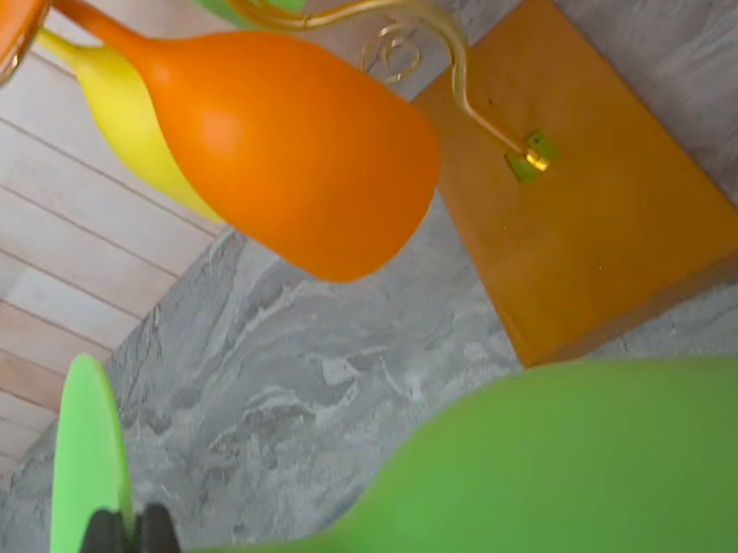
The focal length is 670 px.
From where the picture was taken, the point at (104,543) is about 83 mm away.
The straight-line distance between the point at (604,144) and the point at (561,19) is 96 mm.
distance from the point at (104,543) to the point at (588,64) is roughly 432 mm
Of the point at (60,402) and the point at (430,239), the shallower in depth is the point at (430,239).
Relative to the camera, the point at (604,144) sits at a depth of 434 mm.
The distance from the camera to the point at (561,19) is 479 mm.
